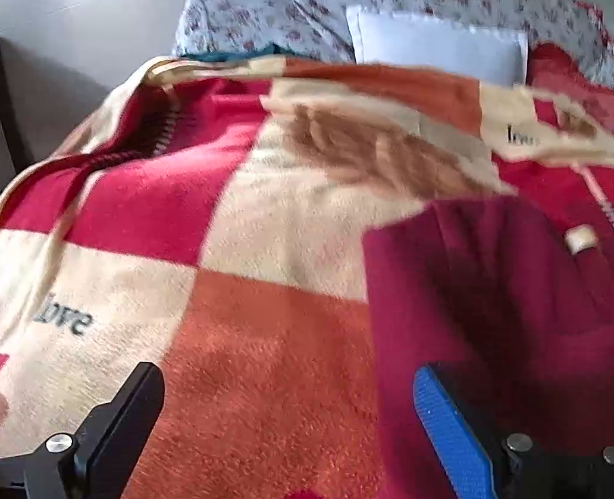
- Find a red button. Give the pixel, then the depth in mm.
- I can't see the red button here.
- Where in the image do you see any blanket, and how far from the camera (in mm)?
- (185, 283), 202 millimeters
